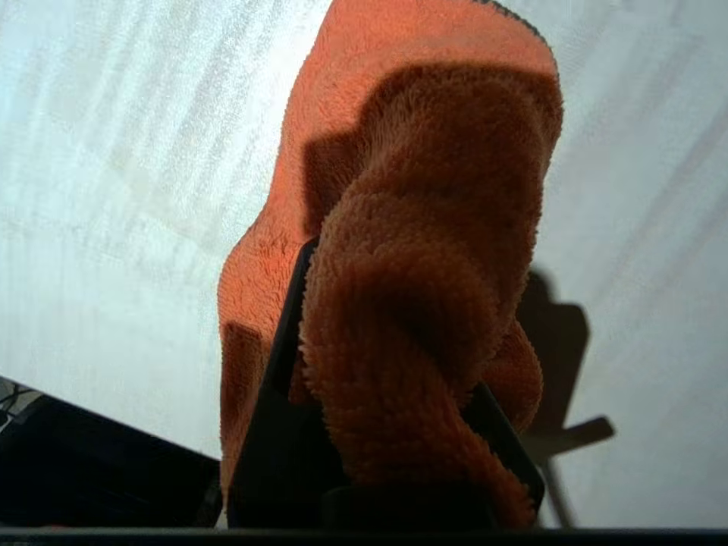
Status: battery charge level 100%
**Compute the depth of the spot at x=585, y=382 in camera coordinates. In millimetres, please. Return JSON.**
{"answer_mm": 192}

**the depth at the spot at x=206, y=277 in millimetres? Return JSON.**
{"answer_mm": 186}

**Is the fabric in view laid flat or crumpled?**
Crumpled

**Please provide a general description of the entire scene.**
A fuzzy orange cloth is bunched up around the dark jaws of a gripper, above a pale, faintly streaked surface. Strong light brightens the surface and casts distinct shadows on it and on the cloth. A dark area is visible beyond the edge of the surface at the lower left.

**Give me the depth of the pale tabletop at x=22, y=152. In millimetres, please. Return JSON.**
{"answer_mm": 176}

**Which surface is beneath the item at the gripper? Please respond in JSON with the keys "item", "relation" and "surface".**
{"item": "orange cloth", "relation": "above", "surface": "pale tabletop"}

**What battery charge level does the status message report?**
The reported battery charge level is 100%.

